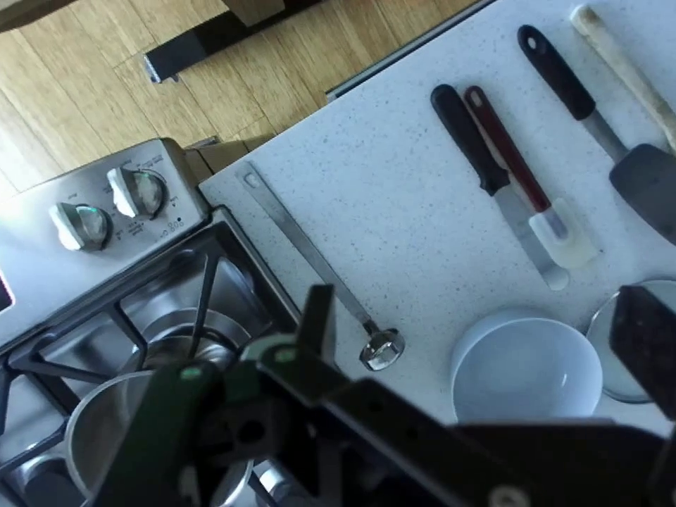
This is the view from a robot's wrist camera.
What depth does the camera see the turner @ (667, 193) at (mm)?
Answer:
Approximately 545 mm
How far from the camera would you say the red-handled scraper @ (516, 158) is (mm)?
Answer:
Approximately 561 mm
What distance separates the wooden utensil @ (658, 105) from the black-handled spatula @ (474, 144) (mm)?
Answer:
Approximately 205 mm
Let me know the depth of the black-handled spatula @ (474, 144). (Unit: mm)
Answer:
Approximately 549 mm
What's the distance from my viewpoint to the wooden utensil @ (658, 105) (mm)?
Answer:
Approximately 539 mm
In this picture, how far from the camera is the ladle @ (305, 246) (mm)?
Answer:
Approximately 599 mm
depth of pixel (153, 453)
(Unit: mm)
Answer:
Approximately 89 mm
